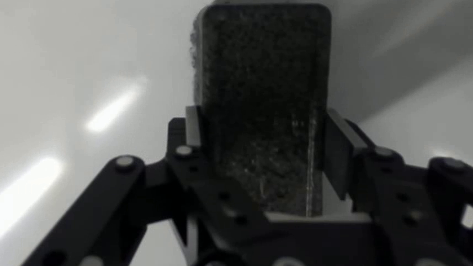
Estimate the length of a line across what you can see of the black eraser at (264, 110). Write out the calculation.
Physical span ≈ 4.9 cm
Endpoints: (200, 110), (325, 110)
Span in pixels = 325 − 200 = 125 px
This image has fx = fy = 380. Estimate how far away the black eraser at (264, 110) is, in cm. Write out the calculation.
Depth = focal length × physical span / span in pixels = 380 × 4.9 / 125 = 14.9 cm
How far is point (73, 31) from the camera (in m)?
0.186
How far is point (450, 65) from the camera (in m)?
0.170
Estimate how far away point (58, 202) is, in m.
0.206
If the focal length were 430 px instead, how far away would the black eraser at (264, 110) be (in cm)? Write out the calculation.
Depth = focal length × physical span / span in pixels = 430 × 4.9 / 125 = 16.9 cm
